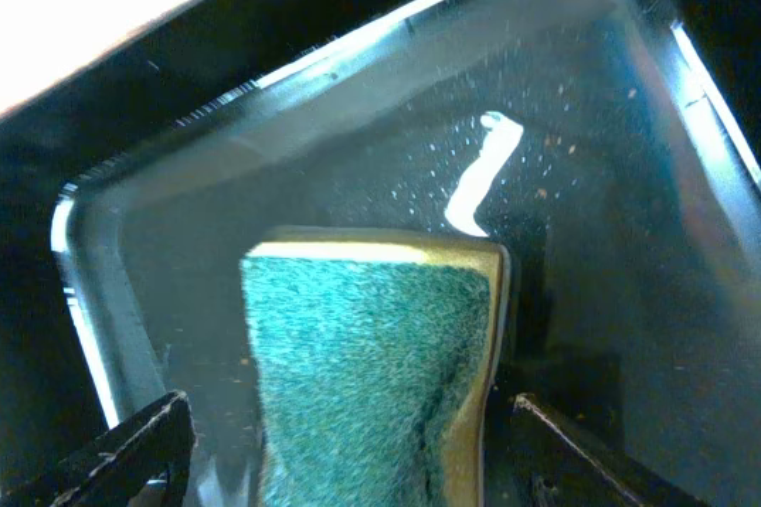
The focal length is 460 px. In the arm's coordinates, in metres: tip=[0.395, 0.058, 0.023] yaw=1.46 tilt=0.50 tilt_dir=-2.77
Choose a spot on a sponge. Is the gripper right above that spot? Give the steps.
Sponge: at (367, 350)
Spot straight below the gripper: (351, 413)
Error right in the picture ~ 0.003 m
Error up in the picture ~ 0.014 m
Picture right, in the arm's axes = (cos(yaw), sin(yaw)) = (cos(1.46), sin(1.46)) = (0.111, 0.994)
Picture up, in the arm's axes = (-sin(yaw), cos(yaw)) = (-0.994, 0.111)
Move = error right * picture right + error up * picture up = 0.003 * (0.111, 0.994) + 0.014 * (-0.994, 0.111) = (-0.014, 0.005) m
Target = tip + move = (0.395, 0.058) + (-0.014, 0.005) = (0.381, 0.063) m
Length of the move = sqrt((-0.014)**2 + 0.005**2) = 0.015 m
Lined up (within 0.02 m)? 0.015 < 0.02, so yes
